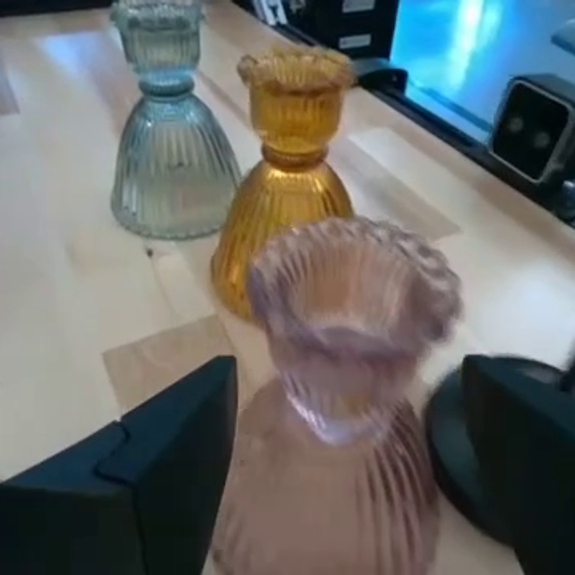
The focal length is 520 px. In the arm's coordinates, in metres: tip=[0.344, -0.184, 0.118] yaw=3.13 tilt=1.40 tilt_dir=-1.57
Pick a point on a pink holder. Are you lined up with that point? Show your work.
Pink holder: at (341, 384)
Where the gripper would land if lowered straight down: (353, 383)
Offset right in the picture: about -0.004 m
Offset up in the picture: about -0.015 m
Picture right, in the arm's axes = (cos(yaw), sin(yaw)) = (cos(3.13), sin(3.13)) = (-1.000, 0.012)
Picture up, in the arm's axes = (-sin(yaw), cos(yaw)) = (-0.012, -1.000)
Move = offset right * picture right + offset up * picture up = -0.004 * (-1.000, 0.012) + (-0.015) * (-0.012, -1.000) = (0.004, 0.015) m
New position = tip + move = (0.344, -0.184) + (0.004, 0.015) = (0.348, -0.169) m
Length of the move = sqrt(0.004^2 + 0.015^2) = 0.016 m
Lined up (within 0.02 m)? 0.016 < 0.02, so yes
